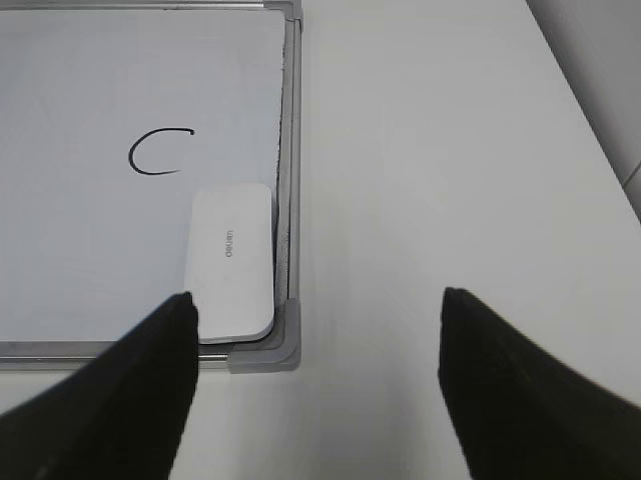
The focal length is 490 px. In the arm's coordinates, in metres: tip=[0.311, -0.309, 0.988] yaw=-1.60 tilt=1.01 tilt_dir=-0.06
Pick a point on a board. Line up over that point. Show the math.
Board: pixel (230, 110)
Spot straight below the gripper: (300, 457)
Gap right in the picture ≈ -0.068 m
Gap up in the picture ≈ 0.311 m
Picture right, in the arm's axes = (cos(yaw), sin(yaw)) = (cos(-1.60), sin(-1.60)) = (-0.029, -1.000)
Picture up, in the arm's axes = (-sin(yaw), cos(yaw)) = (1.000, -0.029)
Move = gap right * picture right + gap up * picture up = -0.068 * (-0.029, -1.000) + 0.311 * (1.000, -0.029) = (0.313, 0.059) m
Goal = tip + move = (0.311, -0.309) + (0.313, 0.059) = (0.624, -0.250) m
Distance to move = sqrt(0.313^2 + 0.059^2) = 0.319 m
Already lined up (within 0.02 m)? 0.319 >= 0.02, so no
